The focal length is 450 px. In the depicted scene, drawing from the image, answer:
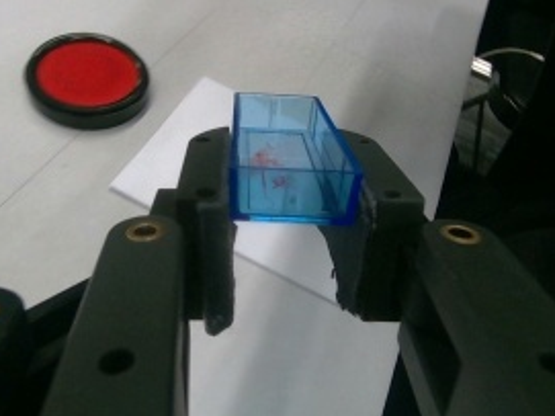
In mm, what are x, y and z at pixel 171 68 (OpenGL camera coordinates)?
(-70, 91, -287)

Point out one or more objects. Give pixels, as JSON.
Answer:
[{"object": "clear blue plastic cap", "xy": [289, 158]}]

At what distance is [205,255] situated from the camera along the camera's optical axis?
0.084 metres

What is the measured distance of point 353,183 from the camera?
0.297 feet

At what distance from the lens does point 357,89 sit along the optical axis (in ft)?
1.061

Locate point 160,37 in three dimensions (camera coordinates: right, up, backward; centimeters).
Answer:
(-8.1, 11.7, -30.2)

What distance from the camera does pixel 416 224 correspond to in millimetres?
88

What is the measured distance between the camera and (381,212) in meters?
0.086

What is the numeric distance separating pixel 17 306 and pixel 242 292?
156 mm

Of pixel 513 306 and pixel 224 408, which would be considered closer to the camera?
pixel 513 306

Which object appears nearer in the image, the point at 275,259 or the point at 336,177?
the point at 336,177

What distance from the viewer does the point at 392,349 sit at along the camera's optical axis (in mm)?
215

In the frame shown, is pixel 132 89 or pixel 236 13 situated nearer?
pixel 132 89

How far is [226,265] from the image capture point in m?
0.087

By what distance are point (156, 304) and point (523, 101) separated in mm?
897

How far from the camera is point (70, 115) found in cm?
23.2

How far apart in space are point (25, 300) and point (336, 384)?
0.140m

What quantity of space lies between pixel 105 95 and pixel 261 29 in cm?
14.4
